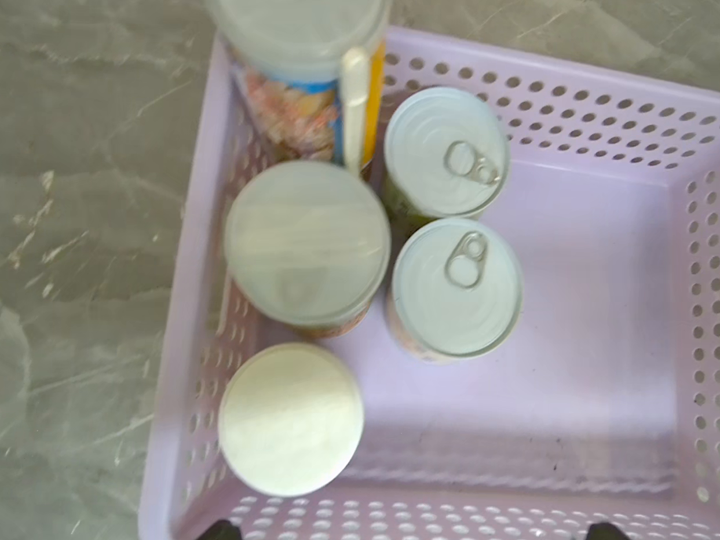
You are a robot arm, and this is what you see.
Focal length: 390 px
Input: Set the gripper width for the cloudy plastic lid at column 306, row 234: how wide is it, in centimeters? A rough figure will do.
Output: roughly 8 centimeters
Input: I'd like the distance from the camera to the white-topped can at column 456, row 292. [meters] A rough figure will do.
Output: It's roughly 0.22 meters from the lens.
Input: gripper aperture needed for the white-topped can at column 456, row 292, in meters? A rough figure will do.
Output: Probably around 0.08 meters.
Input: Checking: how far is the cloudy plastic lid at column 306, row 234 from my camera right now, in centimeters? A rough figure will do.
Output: Its depth is about 18 centimeters.
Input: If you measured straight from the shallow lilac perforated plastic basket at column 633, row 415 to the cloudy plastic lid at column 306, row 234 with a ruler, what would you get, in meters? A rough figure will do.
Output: Roughly 0.26 meters.
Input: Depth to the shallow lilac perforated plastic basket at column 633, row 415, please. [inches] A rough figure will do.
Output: 11 inches, roughly.
